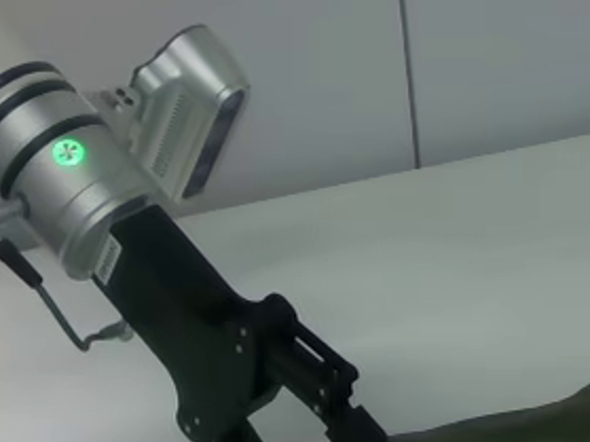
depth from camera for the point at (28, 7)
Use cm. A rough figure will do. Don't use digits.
Eighty-seven centimetres.
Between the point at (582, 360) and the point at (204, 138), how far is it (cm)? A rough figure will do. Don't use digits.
Twenty-three centimetres.
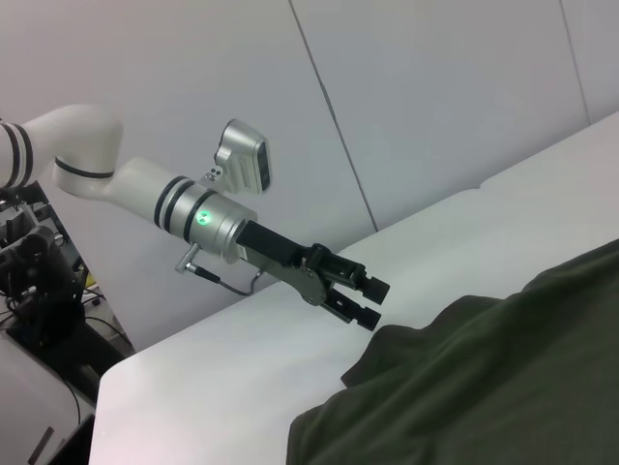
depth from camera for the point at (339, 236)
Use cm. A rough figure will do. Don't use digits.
Ninety-one centimetres.
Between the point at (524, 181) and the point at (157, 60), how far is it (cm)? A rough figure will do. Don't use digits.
Fifty-three centimetres.
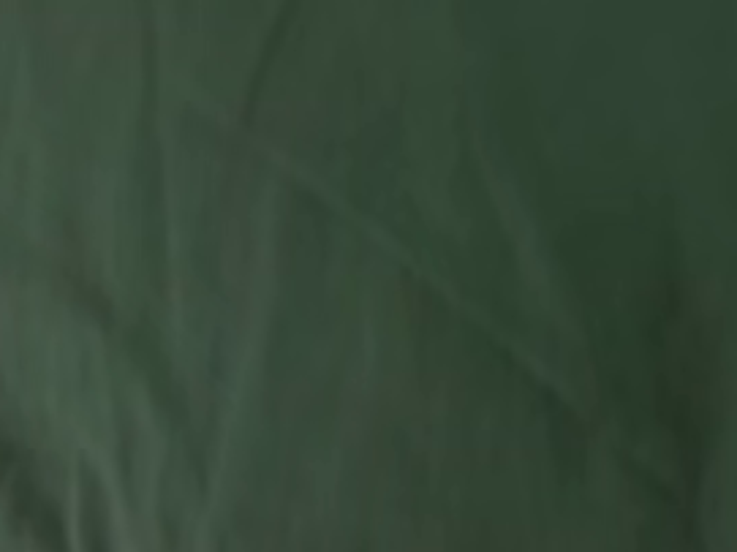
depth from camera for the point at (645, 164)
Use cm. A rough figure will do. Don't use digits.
Twenty-six centimetres.
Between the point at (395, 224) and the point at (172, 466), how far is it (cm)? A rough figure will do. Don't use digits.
Eight centimetres.
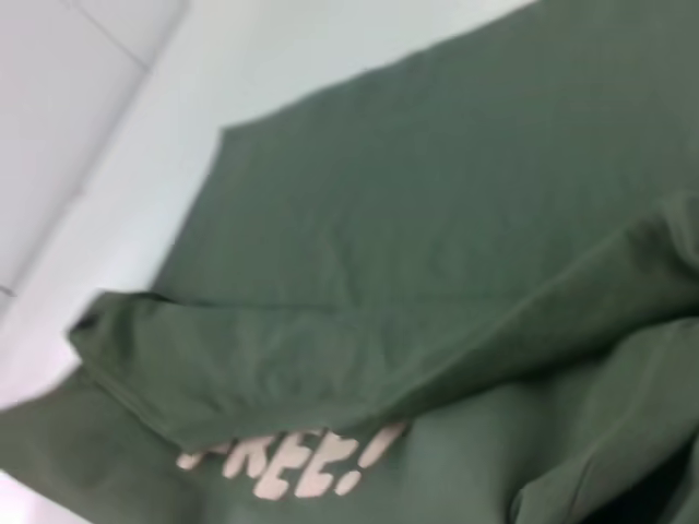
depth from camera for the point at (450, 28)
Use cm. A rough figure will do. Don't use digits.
Fifty-three centimetres.
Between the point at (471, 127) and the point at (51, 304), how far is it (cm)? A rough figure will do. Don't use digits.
Fifty-seven centimetres.
